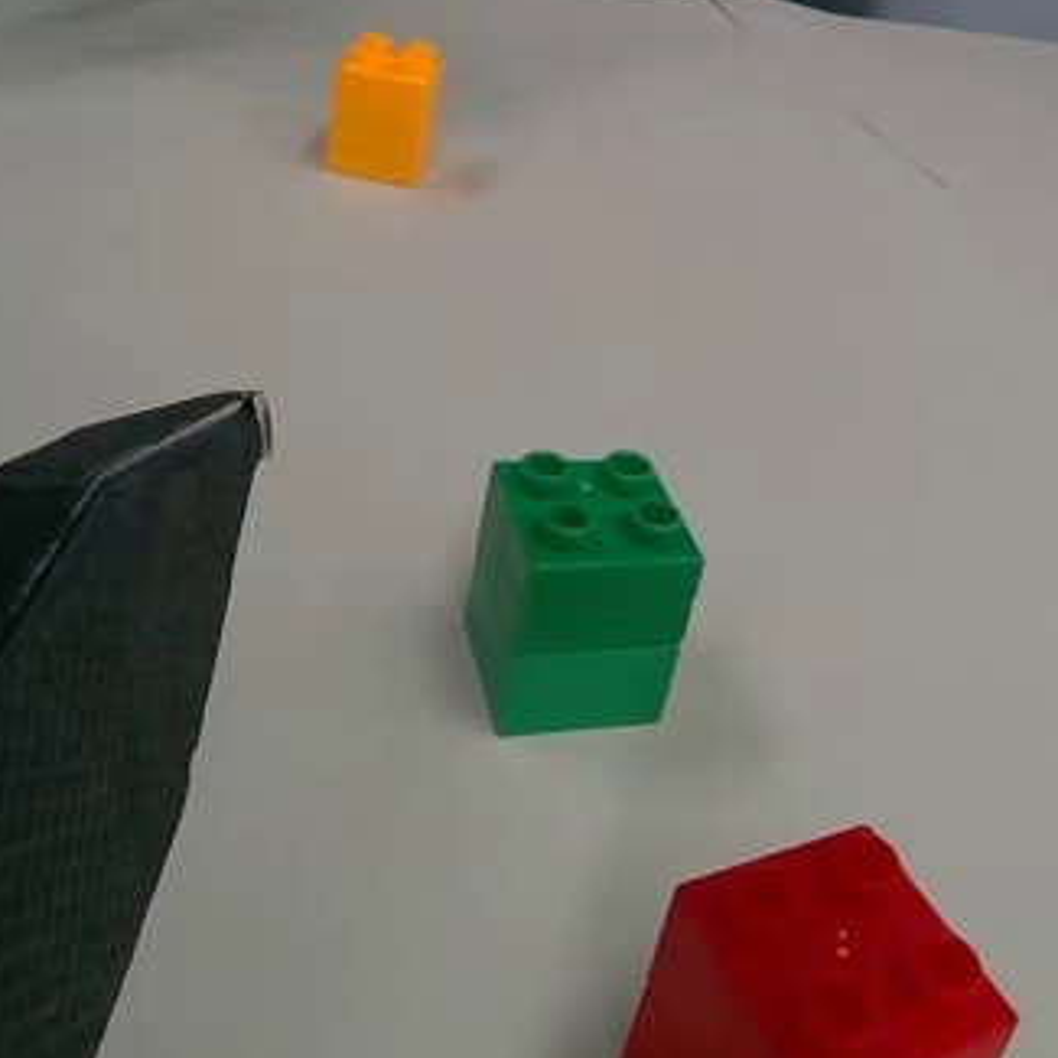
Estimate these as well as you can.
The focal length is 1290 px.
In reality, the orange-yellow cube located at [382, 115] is 32 millimeters wide.
